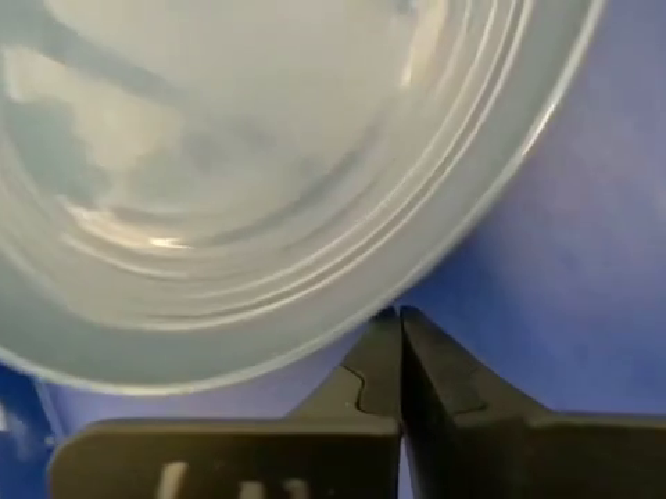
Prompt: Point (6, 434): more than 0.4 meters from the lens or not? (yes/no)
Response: no

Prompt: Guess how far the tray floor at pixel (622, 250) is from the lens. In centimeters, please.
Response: 11.5 centimeters from the camera.

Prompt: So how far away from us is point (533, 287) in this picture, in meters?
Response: Roughly 0.122 meters.

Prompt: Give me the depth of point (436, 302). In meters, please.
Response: About 0.130 meters from the camera.

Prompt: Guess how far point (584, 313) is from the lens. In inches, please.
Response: It's about 4.6 inches away.

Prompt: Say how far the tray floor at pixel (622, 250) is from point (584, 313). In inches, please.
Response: 0.8 inches or so.

